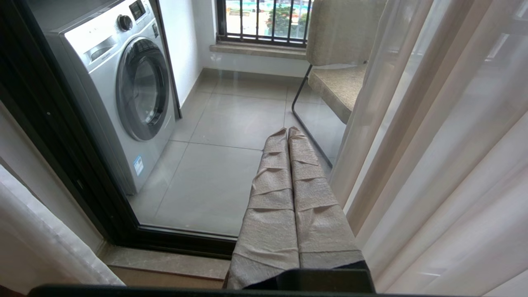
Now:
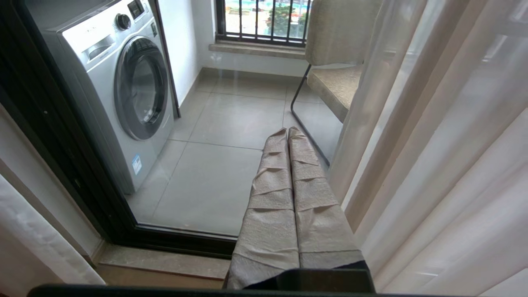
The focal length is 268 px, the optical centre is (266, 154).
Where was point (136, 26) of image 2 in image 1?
[138, 27]
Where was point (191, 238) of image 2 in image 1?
[193, 238]
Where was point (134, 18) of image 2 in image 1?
[136, 19]
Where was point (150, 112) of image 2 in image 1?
[151, 113]
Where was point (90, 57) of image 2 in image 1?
[92, 59]
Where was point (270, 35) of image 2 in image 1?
[271, 36]
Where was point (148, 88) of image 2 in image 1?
[150, 89]
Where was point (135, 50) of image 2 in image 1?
[137, 52]
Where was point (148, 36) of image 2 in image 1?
[150, 37]
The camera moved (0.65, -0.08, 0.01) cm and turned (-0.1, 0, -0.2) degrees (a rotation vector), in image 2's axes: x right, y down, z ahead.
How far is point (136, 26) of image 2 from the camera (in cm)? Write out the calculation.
Match in image 1: (138, 27)
Lens distortion: small
With the camera's turn undone = (138, 27) rotated by (0.1, 0, 0.2) degrees = (138, 26)
Parallax in x = 138 - 136 = 2 px, too small to triangulate
Depth ~ 107.2 cm
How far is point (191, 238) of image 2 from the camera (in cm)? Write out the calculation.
Match in image 1: (193, 238)
Lens distortion: small
With the camera's turn undone = (193, 238) rotated by (0.1, 0, 0.2) degrees = (193, 237)
Parallax in x = 193 - 191 = 2 px, too small to triangulate
Depth ~ 108.0 cm
